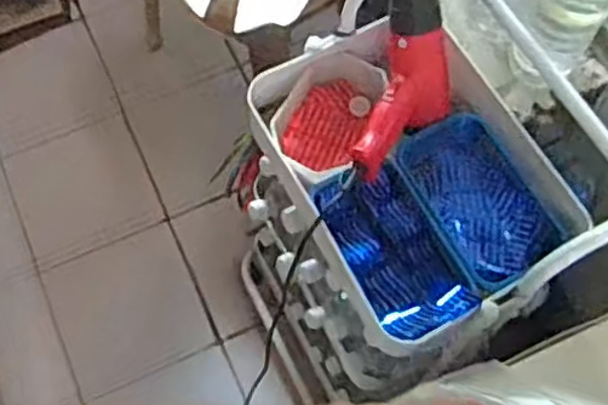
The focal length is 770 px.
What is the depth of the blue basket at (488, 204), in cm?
98.1
